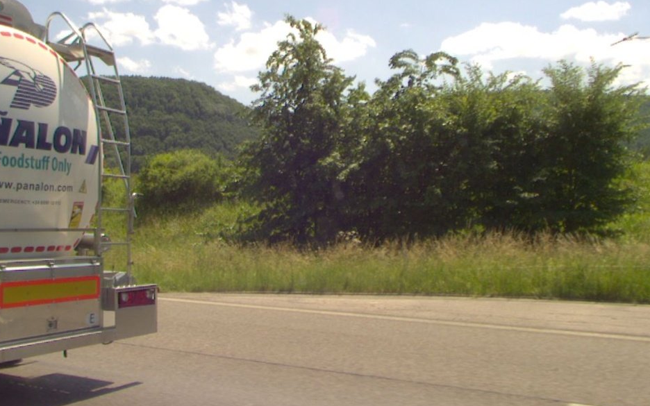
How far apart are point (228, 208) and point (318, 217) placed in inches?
460

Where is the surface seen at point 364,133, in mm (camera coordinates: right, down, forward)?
(1237, -2156, 22241)

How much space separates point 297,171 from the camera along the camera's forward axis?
2431 centimetres

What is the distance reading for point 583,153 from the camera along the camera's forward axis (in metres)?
21.3

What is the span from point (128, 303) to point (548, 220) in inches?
761

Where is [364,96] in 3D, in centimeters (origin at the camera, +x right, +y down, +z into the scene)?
(132, -342, 2315)

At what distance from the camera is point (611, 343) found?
9260 millimetres

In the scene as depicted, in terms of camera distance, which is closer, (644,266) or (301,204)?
(644,266)

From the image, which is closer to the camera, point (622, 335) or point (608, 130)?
point (622, 335)

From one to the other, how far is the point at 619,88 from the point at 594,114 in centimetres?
118

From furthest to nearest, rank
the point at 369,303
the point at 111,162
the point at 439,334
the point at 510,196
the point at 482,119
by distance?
the point at 510,196 > the point at 482,119 > the point at 369,303 > the point at 439,334 > the point at 111,162

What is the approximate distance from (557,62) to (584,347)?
1339cm

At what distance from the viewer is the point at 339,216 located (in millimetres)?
22850

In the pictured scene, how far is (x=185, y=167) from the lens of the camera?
36988 mm

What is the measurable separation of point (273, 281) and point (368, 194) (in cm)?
714

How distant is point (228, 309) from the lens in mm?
12021

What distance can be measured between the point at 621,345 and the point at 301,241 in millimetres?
14001

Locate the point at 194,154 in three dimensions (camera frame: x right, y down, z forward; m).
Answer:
(-7.51, -2.67, 38.73)

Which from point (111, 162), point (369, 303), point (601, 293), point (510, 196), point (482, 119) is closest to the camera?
point (111, 162)

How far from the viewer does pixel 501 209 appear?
2174 cm

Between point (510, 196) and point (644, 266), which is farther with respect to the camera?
point (510, 196)

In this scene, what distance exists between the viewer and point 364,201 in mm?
22518

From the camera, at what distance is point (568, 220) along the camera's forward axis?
72.5ft
